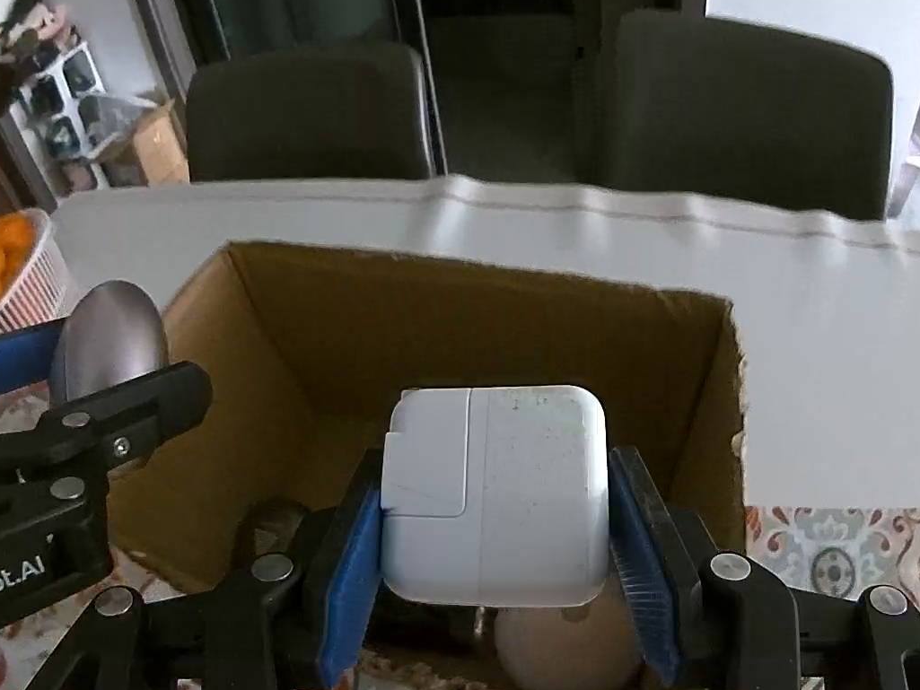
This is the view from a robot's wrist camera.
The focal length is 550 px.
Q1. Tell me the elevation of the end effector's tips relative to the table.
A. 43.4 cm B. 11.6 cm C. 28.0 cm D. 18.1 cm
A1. D

